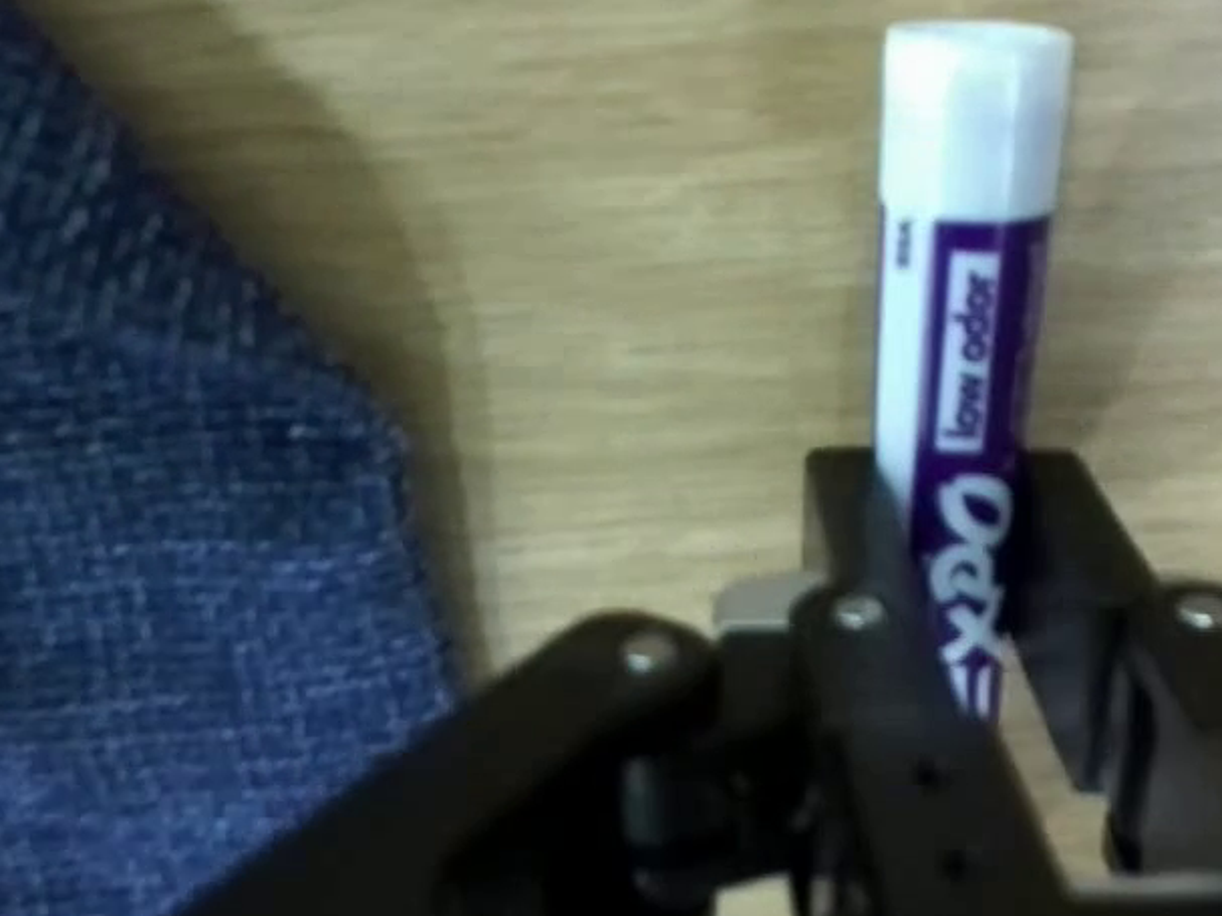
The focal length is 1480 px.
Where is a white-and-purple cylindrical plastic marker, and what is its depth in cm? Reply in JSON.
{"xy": [977, 73], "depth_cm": 14.1}
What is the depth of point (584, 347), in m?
0.178
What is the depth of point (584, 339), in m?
0.177
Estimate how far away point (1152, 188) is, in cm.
17.1
